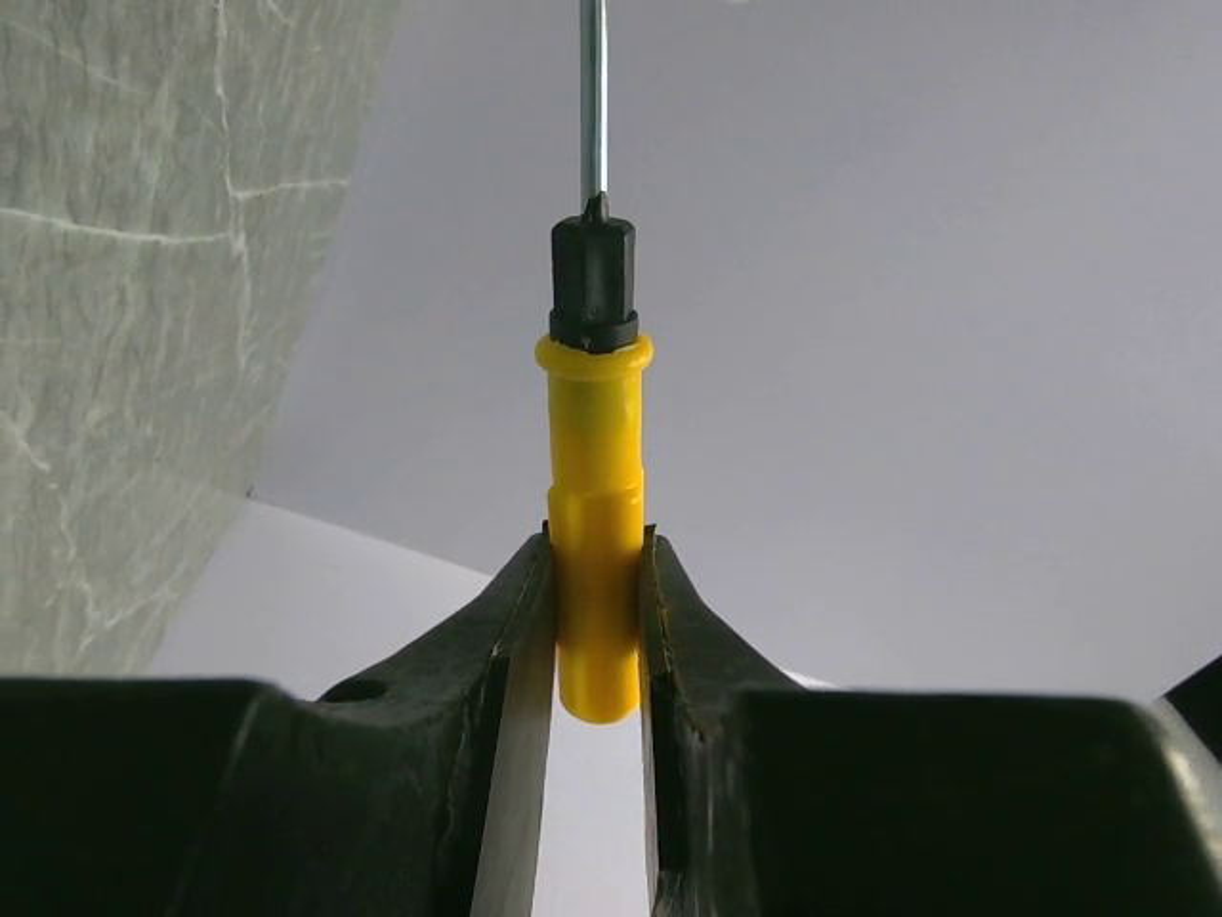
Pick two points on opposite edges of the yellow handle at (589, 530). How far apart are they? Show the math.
Physical size ≈ 1.6 cm
Edge pixels: (549, 532), (643, 528)
Size in pixels = √((643 − 549)² + (532 − 528)²) = 94 px
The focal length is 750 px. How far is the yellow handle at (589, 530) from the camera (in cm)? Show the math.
Depth = focal length × physical size / size in pixels = 750 × 1.6 / 94 = 12.8 cm
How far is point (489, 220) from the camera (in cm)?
66.7
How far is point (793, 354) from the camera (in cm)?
73.1
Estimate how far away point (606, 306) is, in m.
0.116
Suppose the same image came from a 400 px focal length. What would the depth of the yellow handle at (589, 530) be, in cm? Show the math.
Depth = focal length × physical size / size in pixels = 400 × 1.6 / 94 = 6.8 cm
